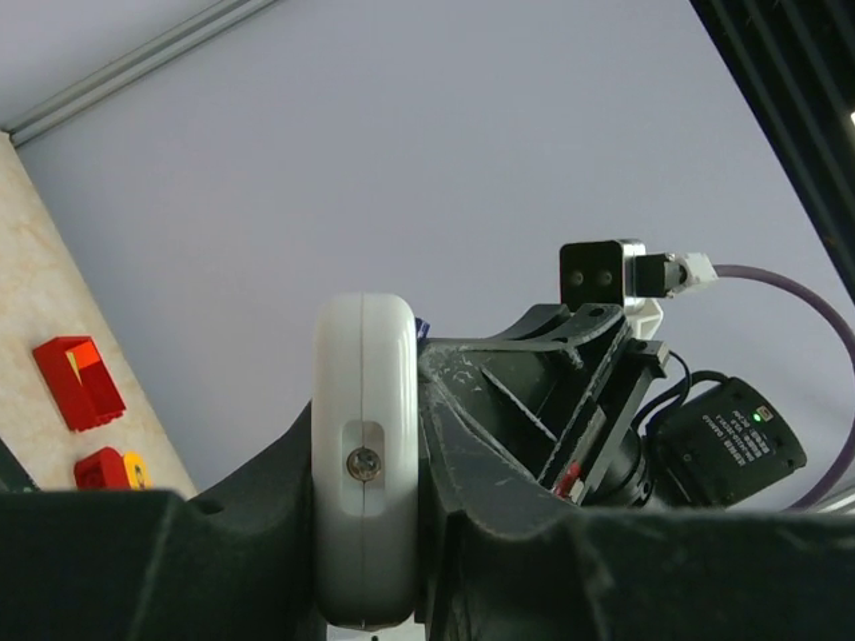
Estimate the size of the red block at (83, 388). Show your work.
Real span ≈ 10.4 cm
Edges: (57, 337), (101, 424)
Span in pixels = √((101 - 57)² + (424 - 337)²) = 97 px
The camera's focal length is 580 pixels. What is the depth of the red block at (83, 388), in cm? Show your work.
Depth = focal length · real span / span in pixels = 580 · 10.4 / 97 = 62.2 cm
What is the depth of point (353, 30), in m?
0.83
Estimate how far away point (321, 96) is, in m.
0.83
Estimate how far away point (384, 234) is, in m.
0.84
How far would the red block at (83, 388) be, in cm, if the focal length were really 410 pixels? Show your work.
Depth = focal length · real span / span in pixels = 410 · 10.4 / 97 = 44.0 cm
